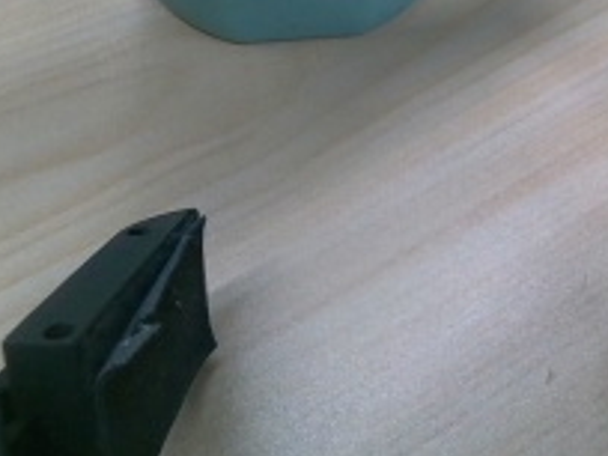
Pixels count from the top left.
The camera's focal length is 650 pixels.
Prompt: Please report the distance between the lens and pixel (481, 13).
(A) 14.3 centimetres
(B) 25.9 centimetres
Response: (A) 14.3 centimetres

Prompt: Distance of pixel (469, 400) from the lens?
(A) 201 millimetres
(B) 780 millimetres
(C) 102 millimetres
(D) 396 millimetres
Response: (C) 102 millimetres

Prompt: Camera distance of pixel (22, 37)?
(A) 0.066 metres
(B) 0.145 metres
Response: (B) 0.145 metres

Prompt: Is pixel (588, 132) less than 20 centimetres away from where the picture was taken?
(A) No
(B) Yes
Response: (B) Yes

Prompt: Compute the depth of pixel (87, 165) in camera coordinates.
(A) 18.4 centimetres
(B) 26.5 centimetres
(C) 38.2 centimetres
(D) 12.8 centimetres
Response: (D) 12.8 centimetres

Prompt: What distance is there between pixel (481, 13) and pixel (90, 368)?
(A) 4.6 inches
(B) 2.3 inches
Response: (A) 4.6 inches

